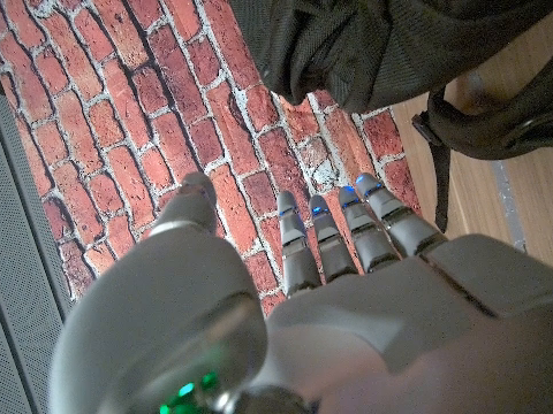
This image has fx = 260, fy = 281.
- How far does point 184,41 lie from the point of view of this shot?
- ~22.3 in
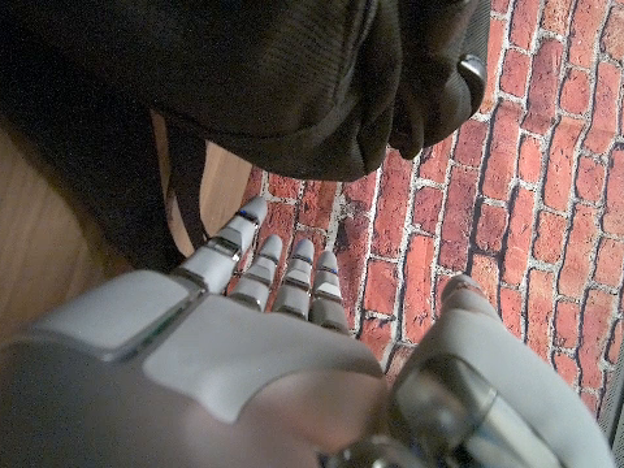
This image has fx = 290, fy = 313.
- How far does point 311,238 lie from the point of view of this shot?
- ~20.1 in
